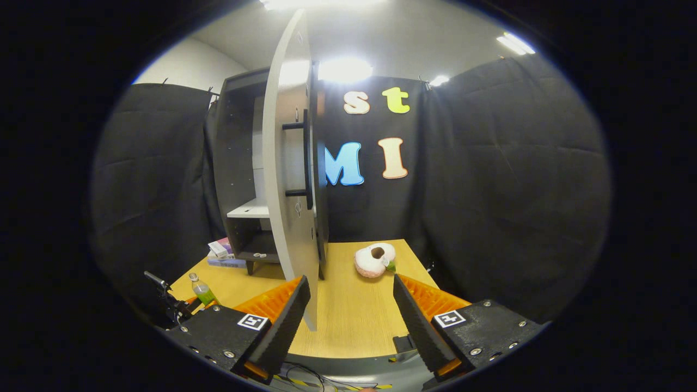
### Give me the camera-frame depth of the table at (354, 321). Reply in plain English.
The camera is 16.8 in from the table at (354, 321).

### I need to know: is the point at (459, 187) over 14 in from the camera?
yes

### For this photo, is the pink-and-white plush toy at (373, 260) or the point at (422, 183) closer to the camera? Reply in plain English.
The nearer one is the pink-and-white plush toy at (373, 260).

